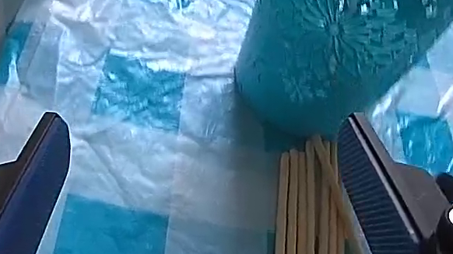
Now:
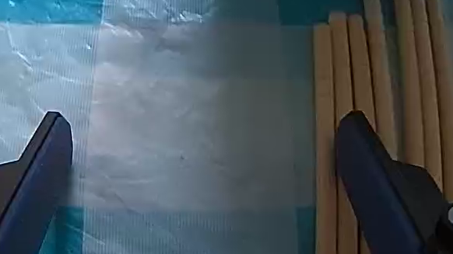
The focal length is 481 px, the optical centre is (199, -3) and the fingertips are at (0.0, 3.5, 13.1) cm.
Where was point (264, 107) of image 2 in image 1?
[254, 186]
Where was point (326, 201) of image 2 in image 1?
[282, 230]
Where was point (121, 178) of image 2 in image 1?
[188, 205]
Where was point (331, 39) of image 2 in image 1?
[288, 161]
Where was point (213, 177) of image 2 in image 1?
[229, 213]
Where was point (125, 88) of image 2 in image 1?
[191, 167]
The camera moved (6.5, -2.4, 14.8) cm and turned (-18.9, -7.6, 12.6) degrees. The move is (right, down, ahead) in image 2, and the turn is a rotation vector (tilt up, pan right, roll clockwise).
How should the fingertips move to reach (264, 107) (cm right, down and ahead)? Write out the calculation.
Match in image 1: (254, 186)
Lens distortion: too large to triangulate
Estimated depth ≈ 13.4 cm
Right of the camera = (x - centre x) × depth / focal length = (264 - 199) × 13.4 / 481 = 1.8 cm
Down from the camera = (y - centre y) × depth / focal length = (107 - (-3)) × 13.4 / 481 = 3.1 cm
Offset = (right, down, depth) - fingertips = (1.8, 3.1, 13.4) - (0.0, 3.5, 13.1) = (1.8, -0.4, 0.3) cm
Between the fingers? yes
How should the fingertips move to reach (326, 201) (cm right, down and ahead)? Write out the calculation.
Match in image 1: (282, 230)
Lens distortion: too large to triangulate
Estimated depth ≈ 11.7 cm
Right of the camera ≈ 3.4 cm
Down from the camera ≈ 5.5 cm
Offset = (right, down, depth) - fingertips = (3.4, 5.5, 11.7) - (0.0, 3.5, 13.1) = (3.4, 2.0, -1.4) cm
Between the fingers? maybe
